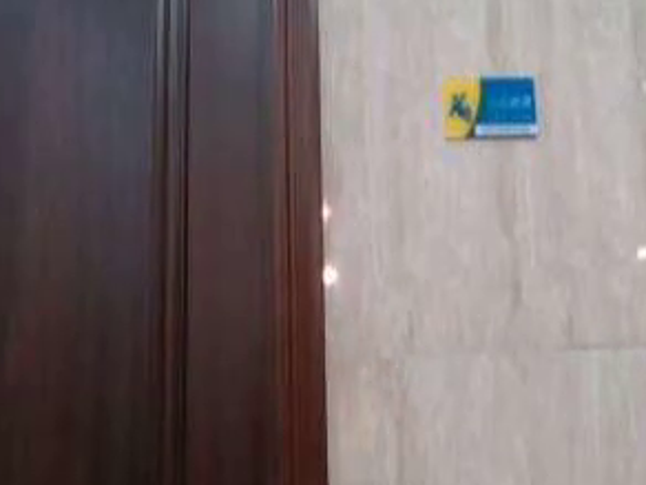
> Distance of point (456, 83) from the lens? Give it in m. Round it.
0.90 m.
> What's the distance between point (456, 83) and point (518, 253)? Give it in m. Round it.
0.18 m.
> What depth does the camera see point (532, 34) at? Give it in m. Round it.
0.91 m.
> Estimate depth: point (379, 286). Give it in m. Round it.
0.85 m.
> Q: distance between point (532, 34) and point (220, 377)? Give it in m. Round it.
0.52 m.
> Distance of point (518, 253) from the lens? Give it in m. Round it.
0.85 m.
